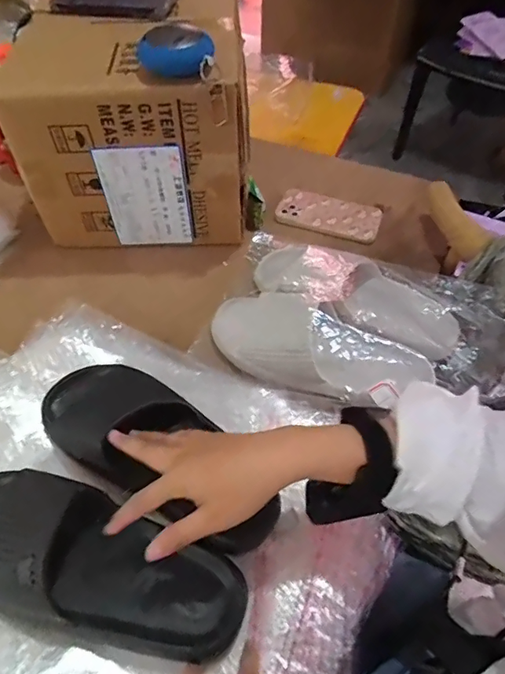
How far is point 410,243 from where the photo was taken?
0.731 m

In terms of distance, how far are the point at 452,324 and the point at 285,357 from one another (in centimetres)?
19.1

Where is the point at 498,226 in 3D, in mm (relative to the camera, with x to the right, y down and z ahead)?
(446, -201, 864)

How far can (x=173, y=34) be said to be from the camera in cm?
50.5

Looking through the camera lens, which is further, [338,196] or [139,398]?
[338,196]

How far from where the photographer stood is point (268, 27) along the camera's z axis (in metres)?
1.954

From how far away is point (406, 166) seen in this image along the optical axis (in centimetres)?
172.1

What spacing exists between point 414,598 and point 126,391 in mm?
387

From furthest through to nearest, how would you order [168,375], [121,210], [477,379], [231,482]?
[121,210], [168,375], [477,379], [231,482]

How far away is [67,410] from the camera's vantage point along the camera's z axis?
50.2cm

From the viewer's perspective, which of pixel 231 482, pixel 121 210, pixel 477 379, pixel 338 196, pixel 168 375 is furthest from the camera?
pixel 338 196

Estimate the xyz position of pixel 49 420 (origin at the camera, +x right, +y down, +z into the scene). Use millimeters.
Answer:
(-212, 87, 495)

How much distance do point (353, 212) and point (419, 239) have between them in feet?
0.352

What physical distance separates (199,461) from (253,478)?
0.043 metres

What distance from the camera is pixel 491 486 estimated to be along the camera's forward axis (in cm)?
35.2

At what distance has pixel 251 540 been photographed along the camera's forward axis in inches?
16.79

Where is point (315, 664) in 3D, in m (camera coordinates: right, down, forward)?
(0.052, 0.269, 0.395)

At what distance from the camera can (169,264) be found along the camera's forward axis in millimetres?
706

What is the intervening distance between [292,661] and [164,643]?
10.6 centimetres

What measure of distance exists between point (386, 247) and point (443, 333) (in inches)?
10.52

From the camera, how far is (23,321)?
0.659 meters

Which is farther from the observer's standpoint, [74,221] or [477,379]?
[74,221]

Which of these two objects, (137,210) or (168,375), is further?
(137,210)
